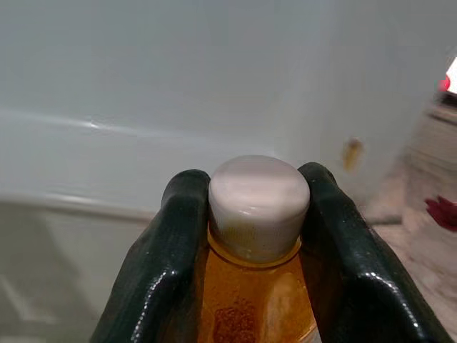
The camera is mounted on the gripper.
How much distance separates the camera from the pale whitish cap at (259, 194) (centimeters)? It's 7.4 centimeters away.
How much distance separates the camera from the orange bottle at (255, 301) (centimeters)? It's 8.7 centimeters away.
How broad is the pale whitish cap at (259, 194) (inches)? It's about 1.0 inches across.
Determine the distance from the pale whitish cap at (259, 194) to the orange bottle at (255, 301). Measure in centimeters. Straight line: 3.6 centimeters.
